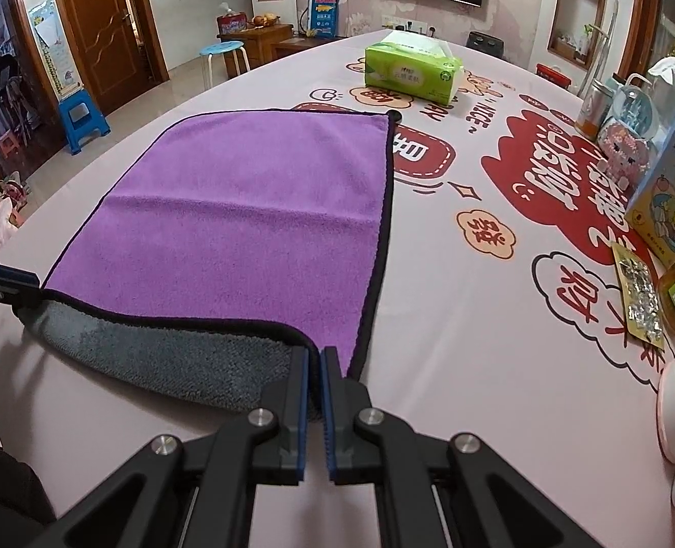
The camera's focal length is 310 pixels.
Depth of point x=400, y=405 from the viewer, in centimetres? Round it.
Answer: 17 centimetres
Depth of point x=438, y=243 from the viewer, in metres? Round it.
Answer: 0.24 metres
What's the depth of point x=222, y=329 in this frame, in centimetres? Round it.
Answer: 16 centimetres
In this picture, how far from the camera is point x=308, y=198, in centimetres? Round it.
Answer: 25 centimetres
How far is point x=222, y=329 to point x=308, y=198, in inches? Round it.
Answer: 5 inches
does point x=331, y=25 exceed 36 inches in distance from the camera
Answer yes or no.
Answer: yes
